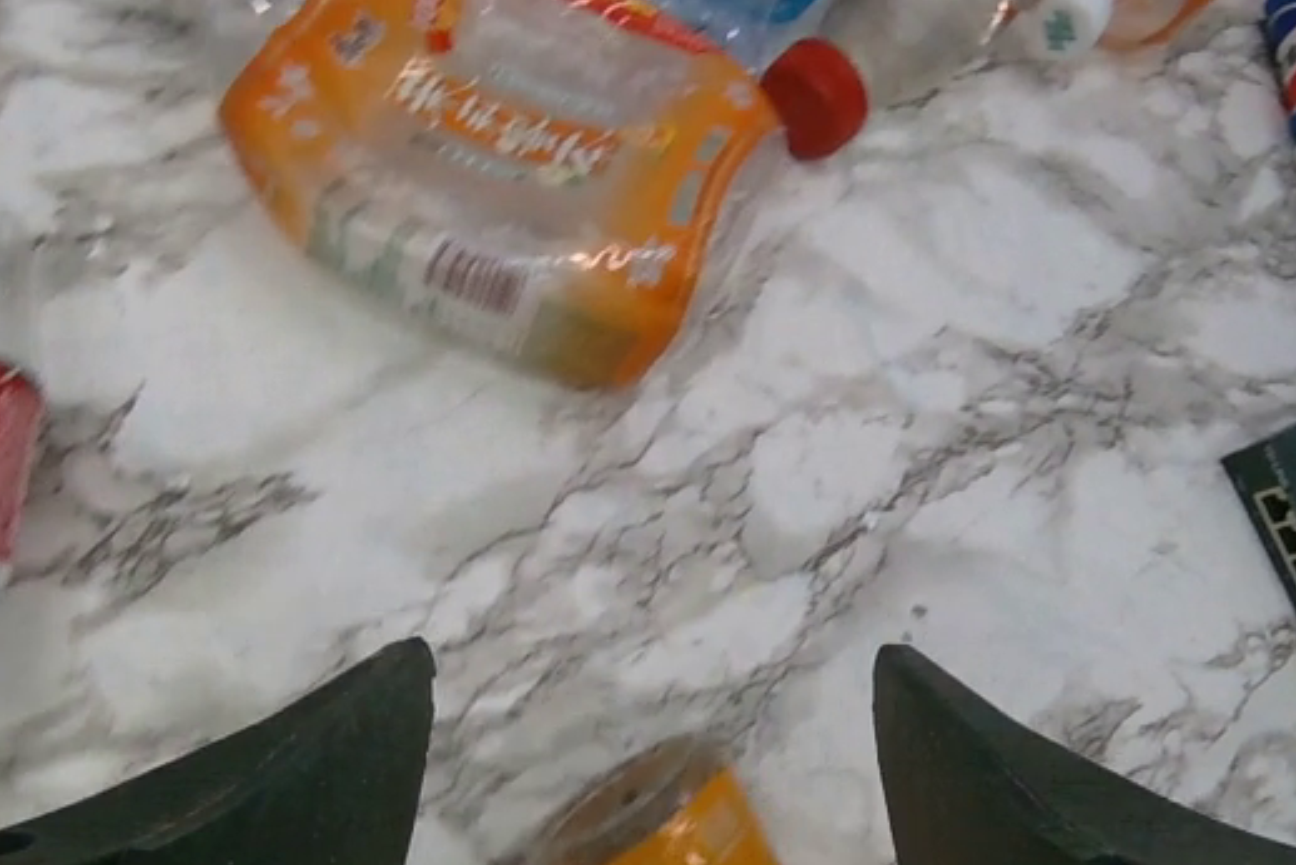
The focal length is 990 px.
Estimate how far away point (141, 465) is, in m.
0.279
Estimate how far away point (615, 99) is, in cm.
29.9
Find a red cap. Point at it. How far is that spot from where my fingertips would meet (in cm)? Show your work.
Where the fingertips would meet: pixel (650, 668), depth ~ 14.9 cm
Red cap: pixel (813, 81), depth ~ 35.1 cm
Ahead = object depth - fingertip depth = 35.1 - 14.9 = 20.2 cm
Right of the fingertips ~ 4.9 cm
Down from the fingertips ~ -18.5 cm
Total distance = sqrt(ahead**2 + right**2 + down**2) = sqrt(20.2**2 + 4.9**2 + (-18.5)**2) = 27.8 cm
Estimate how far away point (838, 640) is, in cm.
34.1
